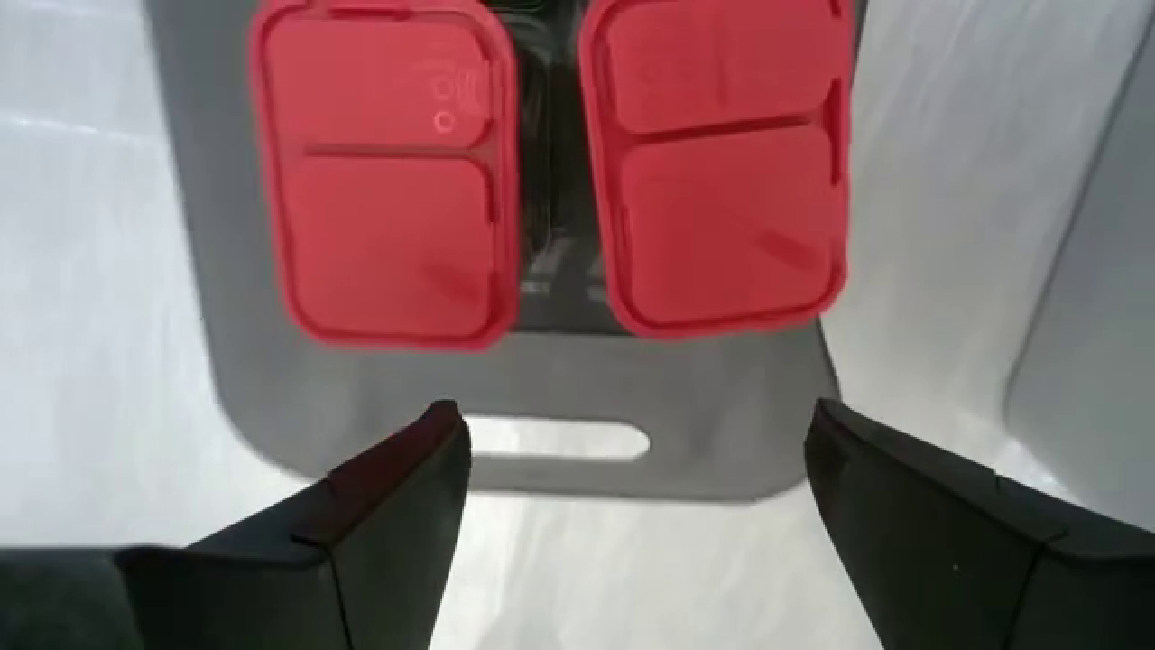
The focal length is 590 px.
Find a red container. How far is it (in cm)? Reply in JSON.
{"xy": [383, 74], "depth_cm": 9.5}
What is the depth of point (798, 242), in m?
0.106
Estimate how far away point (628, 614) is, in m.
0.253
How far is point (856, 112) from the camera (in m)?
0.181
